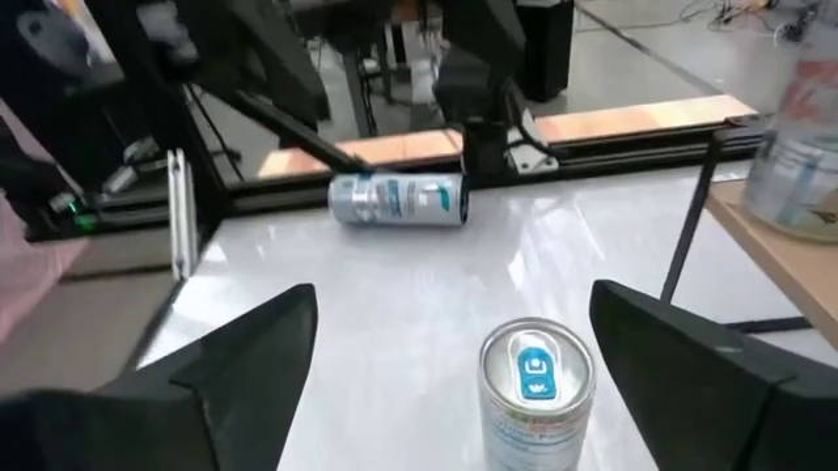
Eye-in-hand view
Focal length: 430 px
the can at (537, 373) lateral displacement = 43 mm right
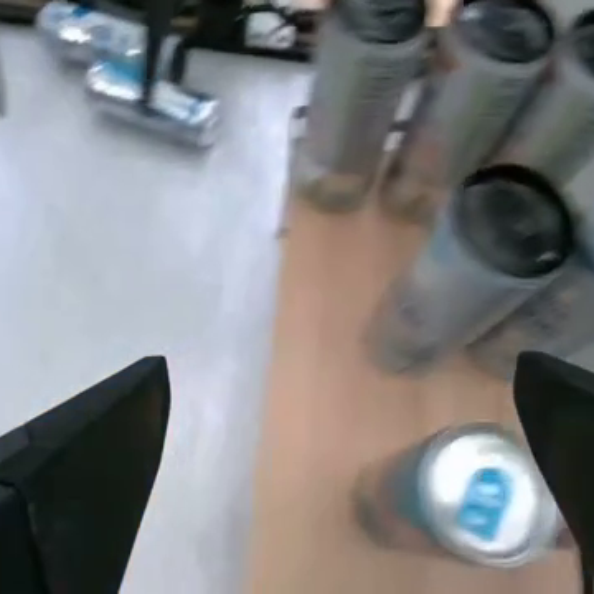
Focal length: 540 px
the slim silver soda can at (495, 42) lateral displacement = 94 mm right
